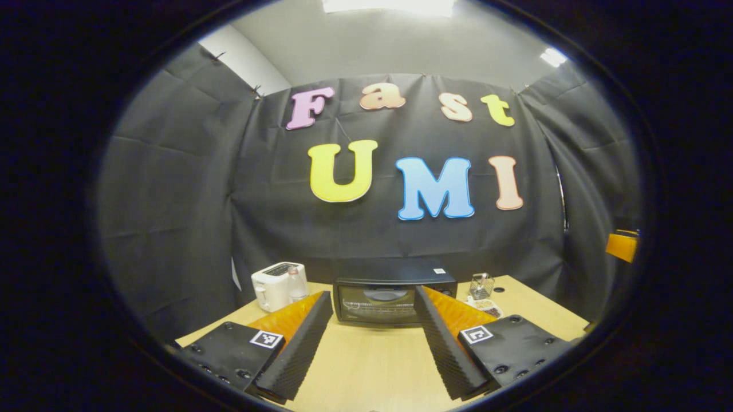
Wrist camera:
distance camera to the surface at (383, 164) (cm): 84.6
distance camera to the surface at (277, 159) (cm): 88.8
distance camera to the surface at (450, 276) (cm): 46.8
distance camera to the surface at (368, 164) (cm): 84.0
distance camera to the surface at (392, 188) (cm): 83.1
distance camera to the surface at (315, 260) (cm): 83.0
